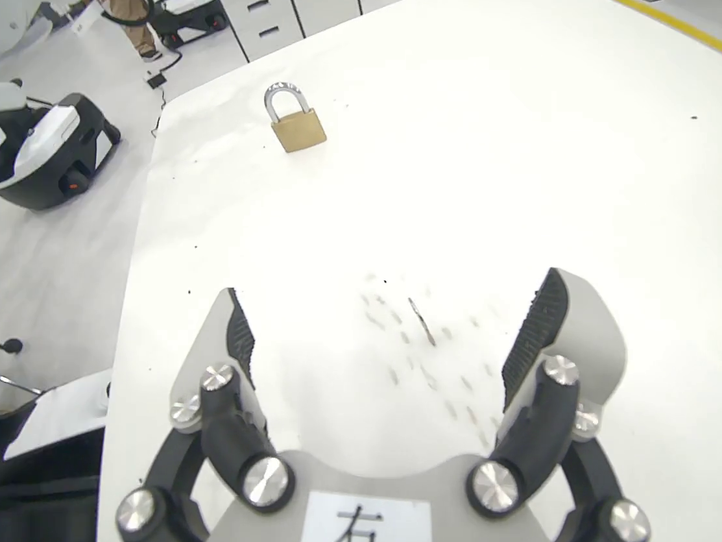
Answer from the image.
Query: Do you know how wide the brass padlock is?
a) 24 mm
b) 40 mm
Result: b) 40 mm
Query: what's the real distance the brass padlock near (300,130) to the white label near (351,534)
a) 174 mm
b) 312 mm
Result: b) 312 mm
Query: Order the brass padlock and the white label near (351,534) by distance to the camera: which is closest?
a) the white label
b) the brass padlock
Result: a) the white label
